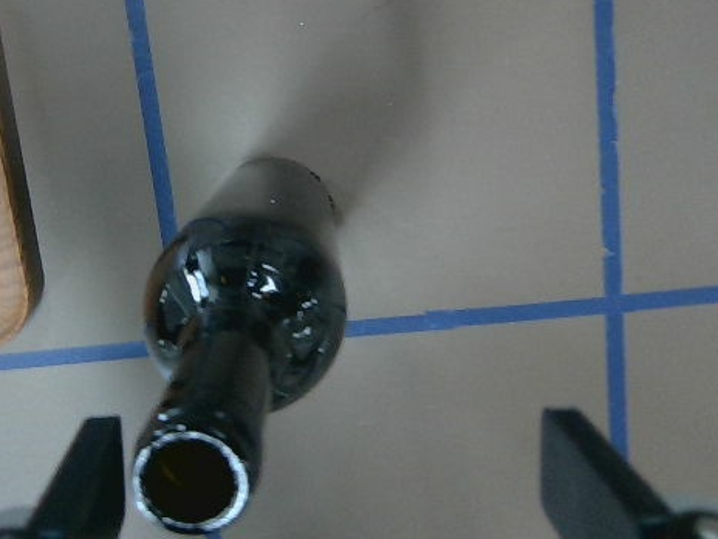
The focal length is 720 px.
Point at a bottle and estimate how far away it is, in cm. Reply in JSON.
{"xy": [245, 313], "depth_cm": 22.6}
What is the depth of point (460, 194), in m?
0.39
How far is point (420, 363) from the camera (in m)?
0.41
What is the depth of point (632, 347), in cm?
40.3
